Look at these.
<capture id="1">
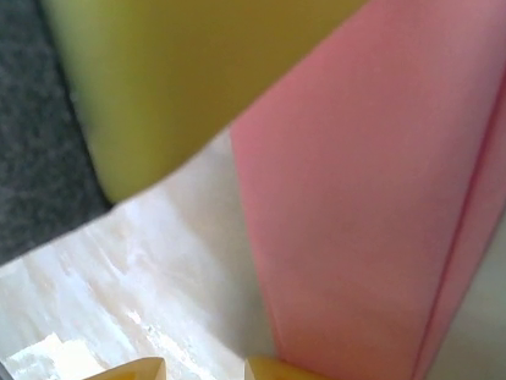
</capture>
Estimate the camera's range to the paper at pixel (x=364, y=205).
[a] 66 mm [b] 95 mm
[a] 66 mm

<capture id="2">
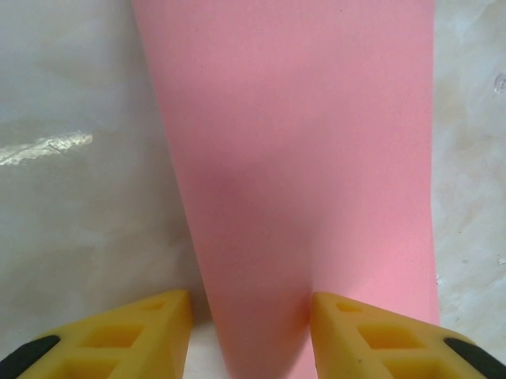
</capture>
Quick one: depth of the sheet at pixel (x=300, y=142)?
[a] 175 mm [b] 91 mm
[b] 91 mm

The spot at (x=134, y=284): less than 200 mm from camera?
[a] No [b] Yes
[b] Yes

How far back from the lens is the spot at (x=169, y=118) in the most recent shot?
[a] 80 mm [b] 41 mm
[a] 80 mm

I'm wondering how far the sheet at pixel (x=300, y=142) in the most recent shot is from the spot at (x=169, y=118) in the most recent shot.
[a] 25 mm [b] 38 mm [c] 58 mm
[b] 38 mm

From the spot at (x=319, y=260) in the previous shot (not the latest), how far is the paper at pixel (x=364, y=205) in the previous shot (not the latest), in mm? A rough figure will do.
13 mm

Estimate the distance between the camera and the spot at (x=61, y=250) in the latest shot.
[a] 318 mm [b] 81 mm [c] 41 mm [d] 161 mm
[b] 81 mm

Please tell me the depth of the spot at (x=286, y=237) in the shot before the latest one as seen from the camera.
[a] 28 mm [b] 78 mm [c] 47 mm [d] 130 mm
[b] 78 mm

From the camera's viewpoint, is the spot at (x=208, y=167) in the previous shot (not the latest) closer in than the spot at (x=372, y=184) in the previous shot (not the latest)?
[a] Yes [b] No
[b] No

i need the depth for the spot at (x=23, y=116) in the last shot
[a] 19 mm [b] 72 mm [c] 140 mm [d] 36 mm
[b] 72 mm

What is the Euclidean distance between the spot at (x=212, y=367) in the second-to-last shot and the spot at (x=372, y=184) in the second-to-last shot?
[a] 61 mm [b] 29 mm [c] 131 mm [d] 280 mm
[a] 61 mm

